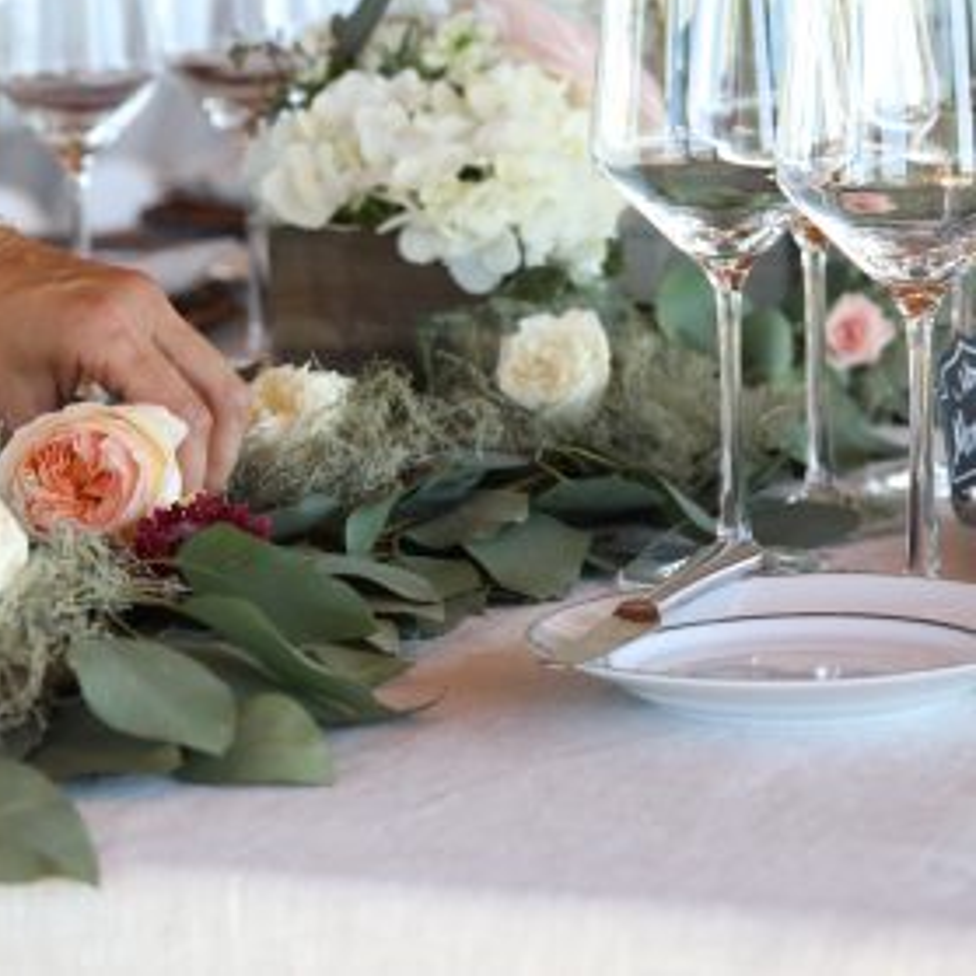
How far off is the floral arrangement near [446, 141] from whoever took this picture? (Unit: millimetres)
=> 2155 mm or so.
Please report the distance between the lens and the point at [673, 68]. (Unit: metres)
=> 1.817 m from the camera.
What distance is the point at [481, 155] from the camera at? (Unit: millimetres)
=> Estimated at 2150 mm.
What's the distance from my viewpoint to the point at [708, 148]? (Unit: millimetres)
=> Depth: 1827 mm.
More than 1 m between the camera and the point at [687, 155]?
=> Yes
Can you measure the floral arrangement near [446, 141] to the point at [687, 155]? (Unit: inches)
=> The distance is about 13.2 in.
